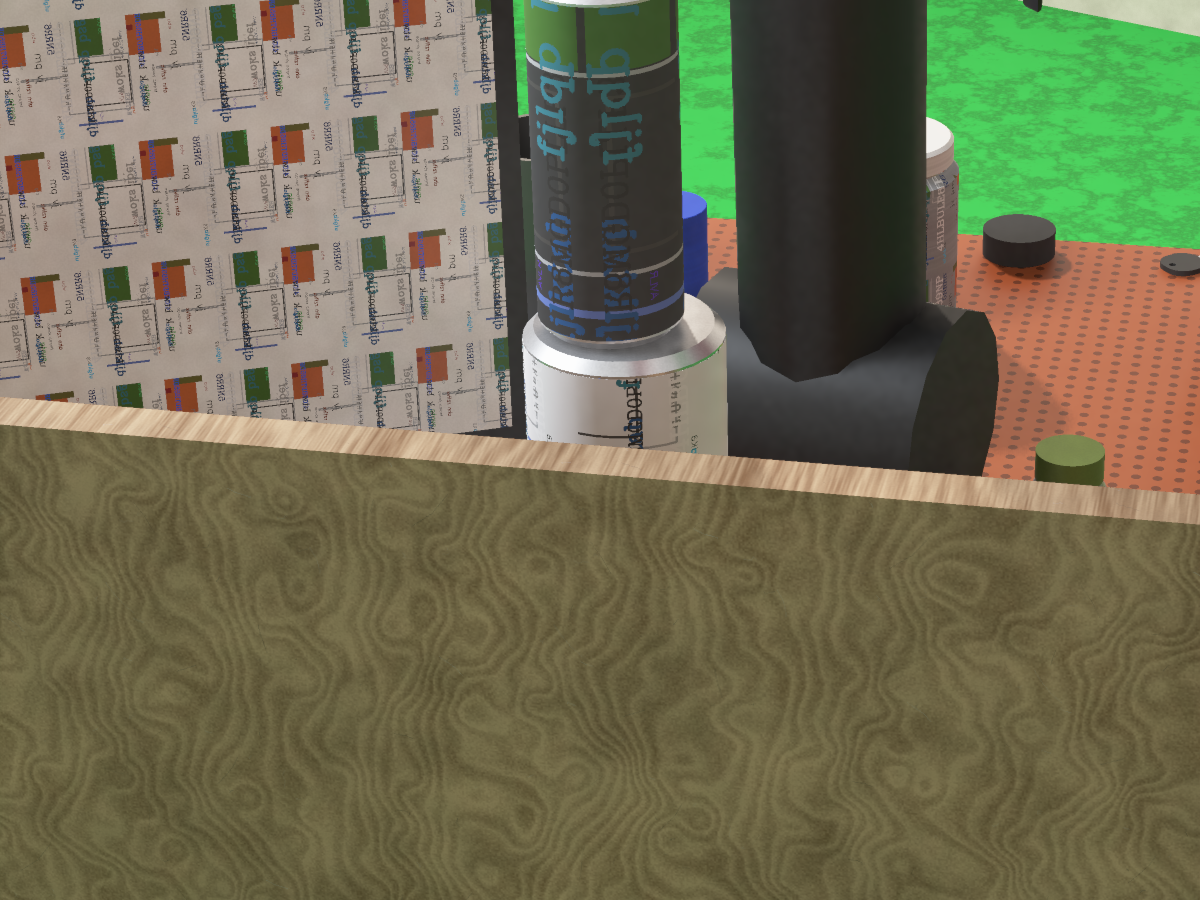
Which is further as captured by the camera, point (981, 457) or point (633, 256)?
point (981, 457)

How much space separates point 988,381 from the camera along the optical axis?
136.8cm

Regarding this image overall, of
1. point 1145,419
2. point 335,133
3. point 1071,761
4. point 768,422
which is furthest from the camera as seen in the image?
point 1145,419

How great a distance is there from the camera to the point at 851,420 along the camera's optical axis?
4.274ft

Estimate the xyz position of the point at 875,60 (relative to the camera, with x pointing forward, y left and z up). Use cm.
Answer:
(124.4, -11.1, 15.6)

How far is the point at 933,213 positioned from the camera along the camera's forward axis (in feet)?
5.444

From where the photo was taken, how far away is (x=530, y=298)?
67.43 inches

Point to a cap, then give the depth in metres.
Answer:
(1019, 240), 1.767 metres

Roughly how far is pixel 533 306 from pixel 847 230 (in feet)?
1.503

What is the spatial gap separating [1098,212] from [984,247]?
207.3 cm

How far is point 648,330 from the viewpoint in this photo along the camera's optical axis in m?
1.099

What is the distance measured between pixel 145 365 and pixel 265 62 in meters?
0.137

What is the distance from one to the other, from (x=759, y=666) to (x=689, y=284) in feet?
2.072

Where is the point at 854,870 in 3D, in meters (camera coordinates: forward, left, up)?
(1.064, -0.087, -0.144)

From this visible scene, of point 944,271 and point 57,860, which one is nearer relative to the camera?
point 57,860

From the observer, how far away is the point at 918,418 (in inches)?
50.98

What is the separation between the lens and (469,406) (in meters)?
1.299

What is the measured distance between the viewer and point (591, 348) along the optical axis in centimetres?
110.4
